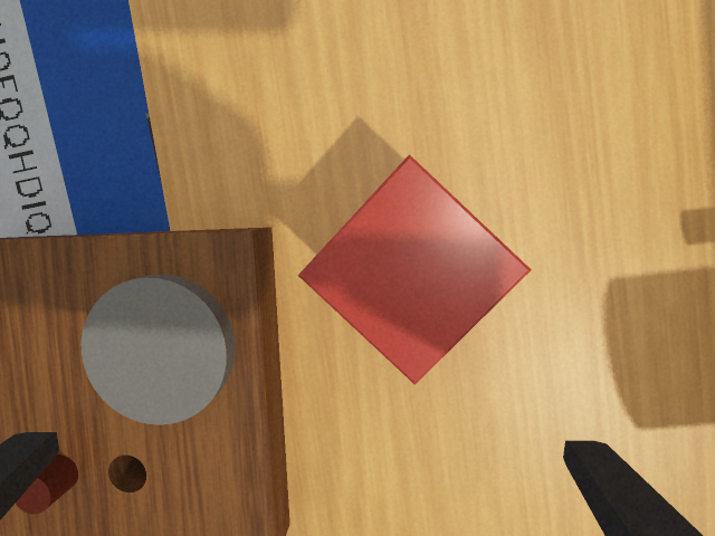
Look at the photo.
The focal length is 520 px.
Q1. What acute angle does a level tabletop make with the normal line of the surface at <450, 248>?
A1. 90 deg

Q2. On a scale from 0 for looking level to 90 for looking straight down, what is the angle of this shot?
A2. 81 deg

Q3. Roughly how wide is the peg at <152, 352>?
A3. 39 mm

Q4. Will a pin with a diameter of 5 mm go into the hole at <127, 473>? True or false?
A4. True

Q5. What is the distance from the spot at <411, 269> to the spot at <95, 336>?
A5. 84 mm

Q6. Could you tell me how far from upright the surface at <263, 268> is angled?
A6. 0 deg

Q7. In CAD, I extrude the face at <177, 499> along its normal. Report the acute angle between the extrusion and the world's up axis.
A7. 0 deg

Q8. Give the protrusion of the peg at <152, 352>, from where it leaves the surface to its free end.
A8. 7 mm

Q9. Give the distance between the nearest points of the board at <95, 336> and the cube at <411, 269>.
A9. 14 mm

